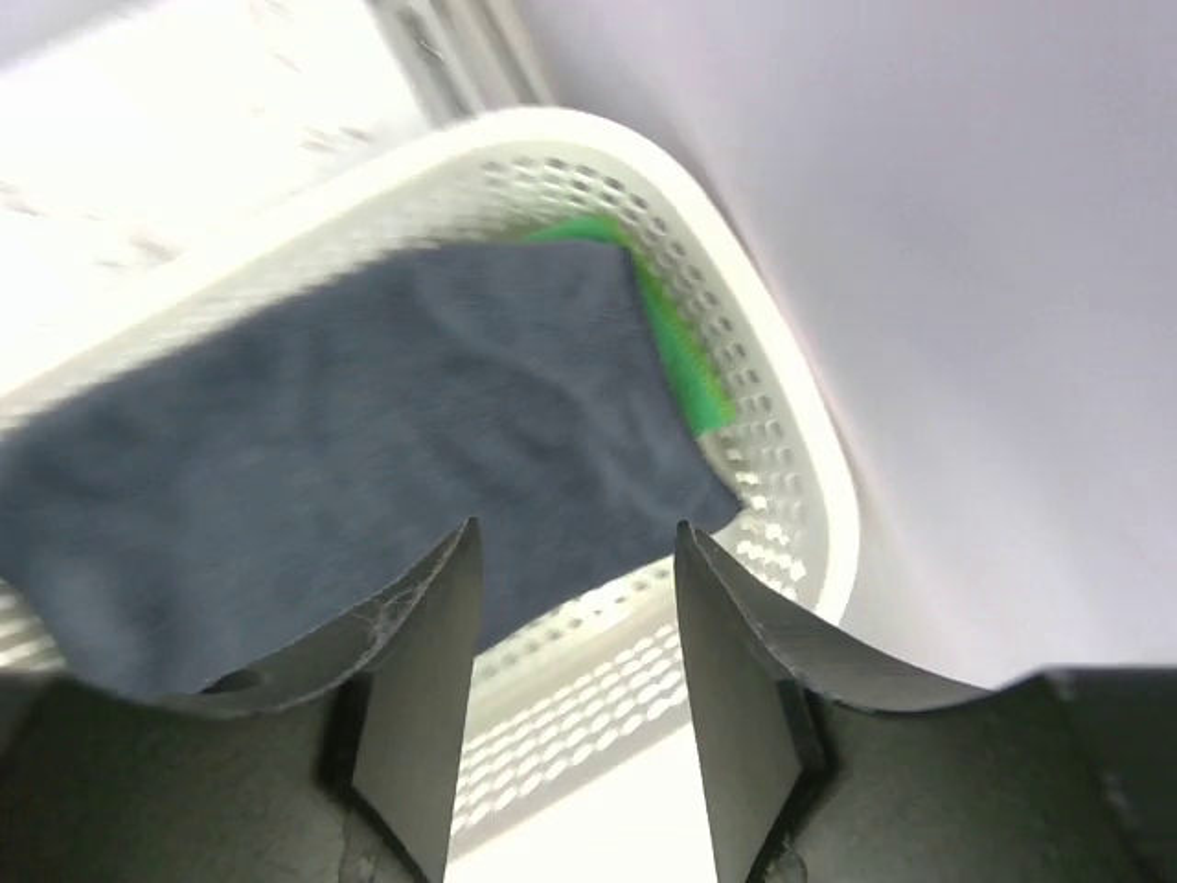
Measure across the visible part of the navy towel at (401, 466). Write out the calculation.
True size ≈ 26.9 cm
Endpoints: (46, 624), (654, 354)
Size in pixels = √((654 − 46)² + (624 − 354)²) = 665 px
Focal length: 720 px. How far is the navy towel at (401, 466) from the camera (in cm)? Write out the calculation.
Distance = focal length × true size / size in pixels = 720 × 26.9 / 665 = 29.1 cm
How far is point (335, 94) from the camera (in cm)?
35.0
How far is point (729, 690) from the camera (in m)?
0.097
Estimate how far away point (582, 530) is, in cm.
31.6
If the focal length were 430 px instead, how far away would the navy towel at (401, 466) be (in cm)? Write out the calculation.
Distance = focal length × true size / size in pixels = 430 × 26.9 / 665 = 17.4 cm
